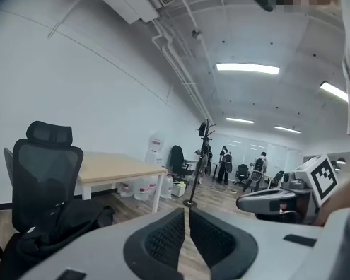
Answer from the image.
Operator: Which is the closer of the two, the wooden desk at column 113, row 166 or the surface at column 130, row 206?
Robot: the wooden desk at column 113, row 166
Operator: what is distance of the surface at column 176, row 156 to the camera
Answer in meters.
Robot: 3.111 m
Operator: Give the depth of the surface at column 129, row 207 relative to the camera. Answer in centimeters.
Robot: 141.2 cm
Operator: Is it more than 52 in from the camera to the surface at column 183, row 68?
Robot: yes
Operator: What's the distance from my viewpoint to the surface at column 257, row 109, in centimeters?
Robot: 425.5 cm
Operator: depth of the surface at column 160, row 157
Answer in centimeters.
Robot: 244.1 cm
